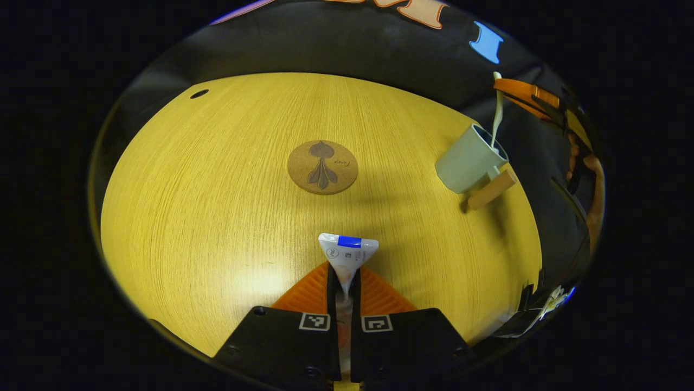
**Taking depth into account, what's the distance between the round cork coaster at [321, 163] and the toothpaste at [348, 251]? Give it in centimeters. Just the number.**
12.5

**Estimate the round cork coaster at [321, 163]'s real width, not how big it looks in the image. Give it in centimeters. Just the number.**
8.3

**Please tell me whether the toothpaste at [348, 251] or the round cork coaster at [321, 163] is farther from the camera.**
round cork coaster

